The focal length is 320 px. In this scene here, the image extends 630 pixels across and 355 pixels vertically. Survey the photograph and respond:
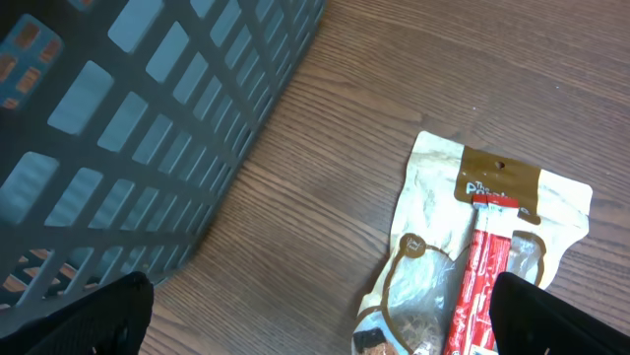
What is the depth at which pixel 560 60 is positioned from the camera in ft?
1.031

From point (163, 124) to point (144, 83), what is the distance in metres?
0.028

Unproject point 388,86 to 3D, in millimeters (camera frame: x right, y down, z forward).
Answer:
(74, -94, 327)

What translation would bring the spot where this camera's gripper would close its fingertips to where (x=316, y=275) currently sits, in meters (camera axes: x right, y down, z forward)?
(0.001, 0.055, 0.197)

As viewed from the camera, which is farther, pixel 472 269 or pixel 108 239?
pixel 472 269

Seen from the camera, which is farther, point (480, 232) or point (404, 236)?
point (404, 236)

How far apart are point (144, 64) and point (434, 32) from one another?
30.5cm

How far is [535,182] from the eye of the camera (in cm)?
28.4

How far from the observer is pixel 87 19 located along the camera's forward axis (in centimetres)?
10.1

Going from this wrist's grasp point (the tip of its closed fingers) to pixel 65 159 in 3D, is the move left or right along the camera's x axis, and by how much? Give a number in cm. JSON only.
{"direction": "left", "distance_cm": 9.0}

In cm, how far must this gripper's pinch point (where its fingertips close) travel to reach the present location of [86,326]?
5.6

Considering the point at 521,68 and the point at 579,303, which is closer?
the point at 579,303

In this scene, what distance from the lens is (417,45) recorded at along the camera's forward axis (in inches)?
13.15

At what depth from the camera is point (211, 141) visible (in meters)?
0.212

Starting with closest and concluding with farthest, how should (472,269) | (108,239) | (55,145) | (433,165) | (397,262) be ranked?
(55,145), (108,239), (472,269), (397,262), (433,165)

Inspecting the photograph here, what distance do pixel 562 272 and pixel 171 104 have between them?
12.86 inches

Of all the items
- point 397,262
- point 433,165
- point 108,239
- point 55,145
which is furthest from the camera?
point 433,165

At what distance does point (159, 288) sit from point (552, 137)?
0.400m

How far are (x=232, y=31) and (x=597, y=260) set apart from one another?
1.107 ft

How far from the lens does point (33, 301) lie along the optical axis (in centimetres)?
13.2

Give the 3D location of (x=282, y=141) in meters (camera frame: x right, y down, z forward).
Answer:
(-0.034, -0.038, 0.325)

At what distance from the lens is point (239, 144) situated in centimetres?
26.3

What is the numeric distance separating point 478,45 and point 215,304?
0.366m

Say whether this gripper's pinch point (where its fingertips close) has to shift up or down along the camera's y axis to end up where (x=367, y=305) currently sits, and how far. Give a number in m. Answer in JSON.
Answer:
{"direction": "down", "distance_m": 0.074}

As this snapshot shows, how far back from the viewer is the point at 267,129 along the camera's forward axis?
33.0 cm

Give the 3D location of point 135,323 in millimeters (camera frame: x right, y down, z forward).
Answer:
(-49, 39, 86)

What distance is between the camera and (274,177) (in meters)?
0.317
